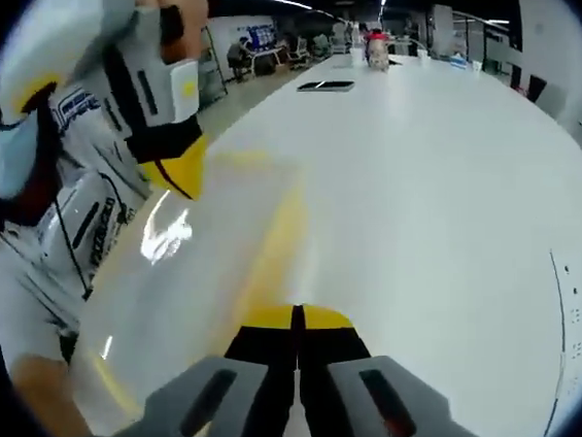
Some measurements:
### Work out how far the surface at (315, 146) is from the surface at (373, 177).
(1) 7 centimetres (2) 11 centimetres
2

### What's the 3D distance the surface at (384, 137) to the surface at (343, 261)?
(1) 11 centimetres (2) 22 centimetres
2

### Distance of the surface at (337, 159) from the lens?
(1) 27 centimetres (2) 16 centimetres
1

